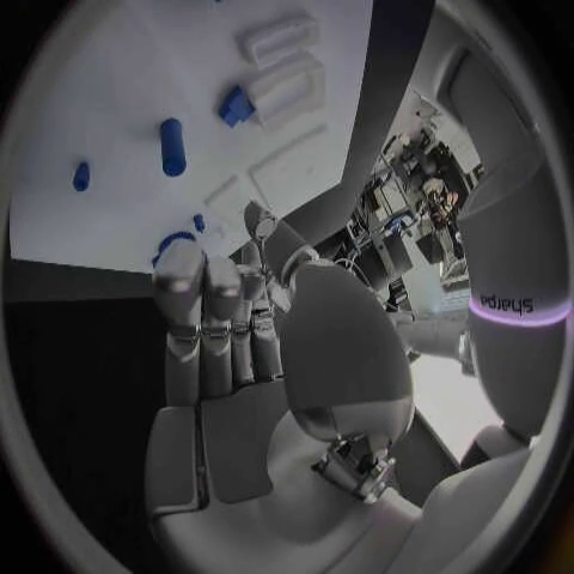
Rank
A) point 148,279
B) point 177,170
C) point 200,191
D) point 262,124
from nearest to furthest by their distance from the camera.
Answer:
point 177,170, point 262,124, point 200,191, point 148,279

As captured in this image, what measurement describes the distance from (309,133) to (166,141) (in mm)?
163

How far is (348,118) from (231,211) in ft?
0.670

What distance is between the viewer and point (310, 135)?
17.1 cm

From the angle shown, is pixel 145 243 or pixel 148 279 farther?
pixel 148 279

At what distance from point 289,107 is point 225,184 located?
0.352 feet

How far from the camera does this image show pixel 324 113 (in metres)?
0.146

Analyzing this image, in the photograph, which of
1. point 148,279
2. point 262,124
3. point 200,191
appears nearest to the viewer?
point 262,124

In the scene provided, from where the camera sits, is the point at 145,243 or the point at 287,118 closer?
the point at 287,118

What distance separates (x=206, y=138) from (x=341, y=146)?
20.4 cm

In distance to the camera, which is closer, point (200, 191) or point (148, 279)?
point (200, 191)

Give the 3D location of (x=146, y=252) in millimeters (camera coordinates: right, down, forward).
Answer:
(-209, -42, 196)

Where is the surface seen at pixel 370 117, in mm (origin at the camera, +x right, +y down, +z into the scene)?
(135, -208, 175)

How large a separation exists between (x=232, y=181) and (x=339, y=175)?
223 millimetres

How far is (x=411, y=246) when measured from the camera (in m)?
2.084

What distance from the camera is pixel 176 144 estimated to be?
7.6cm

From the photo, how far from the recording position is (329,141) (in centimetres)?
19.3

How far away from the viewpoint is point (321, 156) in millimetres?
215

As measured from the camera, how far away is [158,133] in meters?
0.083

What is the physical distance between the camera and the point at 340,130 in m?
0.181

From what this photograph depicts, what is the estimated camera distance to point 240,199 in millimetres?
225

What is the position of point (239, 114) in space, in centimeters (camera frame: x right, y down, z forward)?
(-3.5, -11.3, 10.2)

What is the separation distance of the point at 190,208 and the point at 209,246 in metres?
0.115
